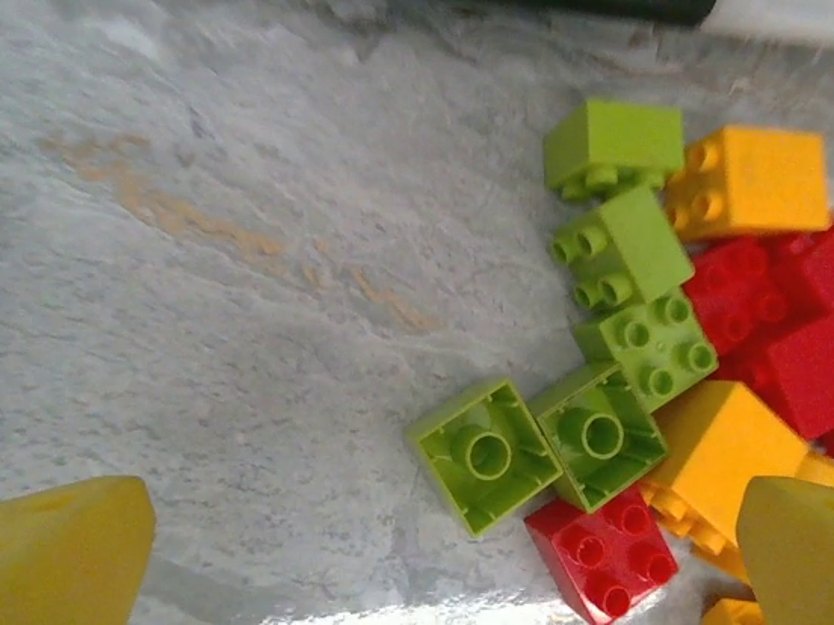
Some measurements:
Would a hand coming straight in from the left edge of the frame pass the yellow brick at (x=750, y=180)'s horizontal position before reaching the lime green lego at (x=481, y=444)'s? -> no
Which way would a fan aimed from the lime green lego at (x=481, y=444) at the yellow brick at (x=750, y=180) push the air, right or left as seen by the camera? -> right
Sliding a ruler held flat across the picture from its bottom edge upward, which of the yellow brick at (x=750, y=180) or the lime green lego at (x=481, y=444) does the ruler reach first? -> the lime green lego
